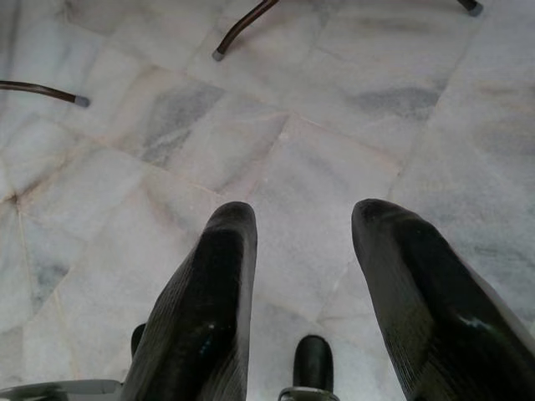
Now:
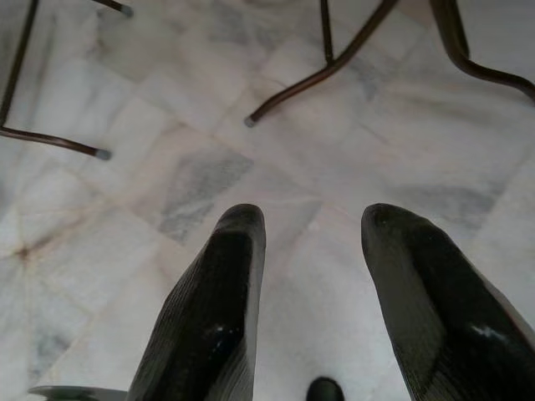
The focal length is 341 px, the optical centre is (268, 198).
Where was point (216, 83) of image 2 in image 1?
[183, 28]
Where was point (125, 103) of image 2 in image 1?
[99, 55]
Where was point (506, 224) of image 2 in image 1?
[450, 112]
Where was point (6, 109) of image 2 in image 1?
out of view
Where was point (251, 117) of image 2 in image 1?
[217, 51]
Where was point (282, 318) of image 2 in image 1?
[262, 216]
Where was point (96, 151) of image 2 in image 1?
[75, 98]
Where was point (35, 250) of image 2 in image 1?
[25, 194]
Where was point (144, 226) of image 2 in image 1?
[128, 159]
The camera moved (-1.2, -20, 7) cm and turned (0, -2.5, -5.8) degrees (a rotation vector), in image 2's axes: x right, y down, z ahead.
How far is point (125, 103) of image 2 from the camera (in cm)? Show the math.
Same point in image 1: (99, 55)
Lens distortion: small
Corrected for the turn = (99, 55) rotated by (0, 2.5, 5.8) degrees = (132, 42)
Parallax in y = 42 - 103 = -61 px
Pixels from centre = 42 - 198 = -156 px
Depth = (focal length * move down - pixels from centre * move ahead) / parallax = (341 * (-20) - (-156) * 7) / (-61) = (-6820 - (-1092)) / (-61) = -5728 / (-61) = 93.9 cm
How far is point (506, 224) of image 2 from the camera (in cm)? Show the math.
Same point in image 1: (450, 112)
Lens distortion: small
Corrected for the turn = (450, 112) rotated by (0, 2.5, 5.8) degrees = (478, 130)
Parallax in y = 130 - 224 = -94 px
Pixels from centre = 130 - 198 = -68 px
Depth = (focal length * move down - pixels from centre * move ahead) / parallax = (341 * (-20) - (-68) * 7) / (-94) = (-6820 - (-476)) / (-94) = -6344 / (-94) = 67.5 cm
